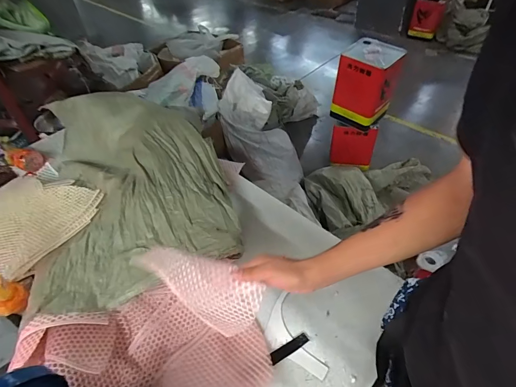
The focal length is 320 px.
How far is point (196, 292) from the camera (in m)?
0.497
